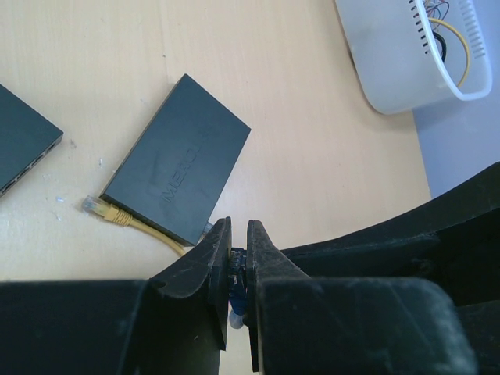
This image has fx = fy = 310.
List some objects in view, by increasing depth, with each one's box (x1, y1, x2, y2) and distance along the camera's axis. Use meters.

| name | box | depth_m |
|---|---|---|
| yellow ethernet cable | [82, 196, 185, 256] | 0.268 |
| white plastic basket | [336, 0, 492, 114] | 0.500 |
| yellow ethernet cable | [429, 17, 471, 88] | 0.575 |

